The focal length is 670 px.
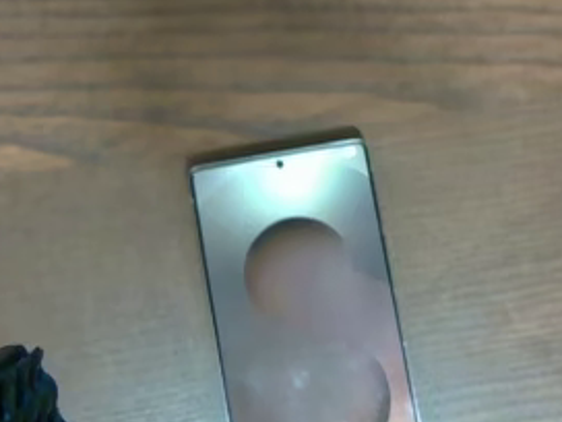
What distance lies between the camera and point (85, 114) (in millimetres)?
296

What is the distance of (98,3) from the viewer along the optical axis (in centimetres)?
29.9

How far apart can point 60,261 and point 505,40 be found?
21.9 centimetres

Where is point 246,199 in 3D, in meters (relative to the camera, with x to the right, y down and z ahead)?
(-0.013, -0.005, 0.287)

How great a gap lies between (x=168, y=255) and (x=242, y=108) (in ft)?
0.229

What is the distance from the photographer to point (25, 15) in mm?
298

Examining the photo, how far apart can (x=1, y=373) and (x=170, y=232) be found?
0.201 m

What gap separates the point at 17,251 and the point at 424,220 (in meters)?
0.170

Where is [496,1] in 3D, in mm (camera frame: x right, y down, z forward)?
(103, -100, 304)

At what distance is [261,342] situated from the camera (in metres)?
0.285

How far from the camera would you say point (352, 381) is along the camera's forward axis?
28.6cm

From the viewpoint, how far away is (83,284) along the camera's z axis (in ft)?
0.960

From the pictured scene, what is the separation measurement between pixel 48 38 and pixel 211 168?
0.295ft

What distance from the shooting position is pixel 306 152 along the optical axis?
0.287 m

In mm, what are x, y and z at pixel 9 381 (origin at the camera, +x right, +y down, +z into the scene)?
(-35, 22, 96)

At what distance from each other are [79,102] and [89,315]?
8.9 cm

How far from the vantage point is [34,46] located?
11.71 inches

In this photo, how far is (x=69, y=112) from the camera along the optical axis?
0.296 m
